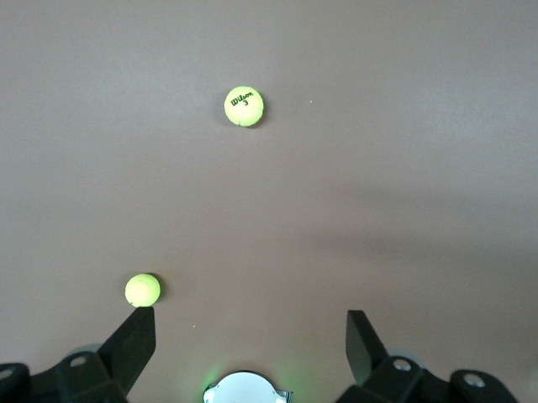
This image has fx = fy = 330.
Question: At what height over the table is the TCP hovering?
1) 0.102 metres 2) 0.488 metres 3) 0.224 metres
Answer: 2

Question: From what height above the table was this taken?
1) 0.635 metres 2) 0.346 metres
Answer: 1

